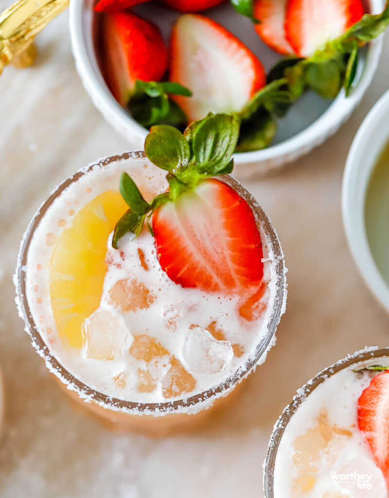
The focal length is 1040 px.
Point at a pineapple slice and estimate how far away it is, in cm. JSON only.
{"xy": [82, 265], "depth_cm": 32.4}
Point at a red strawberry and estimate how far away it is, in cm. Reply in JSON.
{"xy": [209, 240], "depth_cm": 32.0}
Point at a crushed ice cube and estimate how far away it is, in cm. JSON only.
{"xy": [104, 334], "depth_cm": 32.1}
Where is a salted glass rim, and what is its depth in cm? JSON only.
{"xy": [128, 403], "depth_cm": 31.7}
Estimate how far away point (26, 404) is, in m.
0.373
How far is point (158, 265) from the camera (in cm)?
32.8
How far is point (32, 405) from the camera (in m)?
0.373
